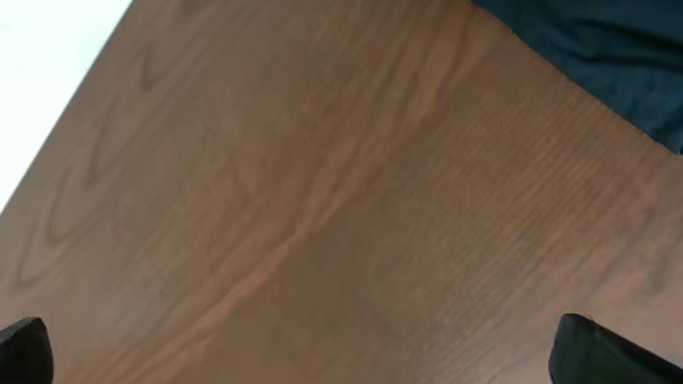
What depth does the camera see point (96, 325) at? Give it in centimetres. 54.8 centimeters
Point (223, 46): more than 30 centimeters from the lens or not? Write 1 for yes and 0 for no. 1
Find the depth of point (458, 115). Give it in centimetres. 36.7 centimeters
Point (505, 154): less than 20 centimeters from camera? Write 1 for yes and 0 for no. 0
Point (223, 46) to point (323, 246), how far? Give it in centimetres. 21.7 centimeters
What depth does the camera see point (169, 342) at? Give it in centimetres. 49.3 centimeters
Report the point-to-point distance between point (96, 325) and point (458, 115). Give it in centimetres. 44.7 centimeters
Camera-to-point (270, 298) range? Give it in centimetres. 43.9 centimeters
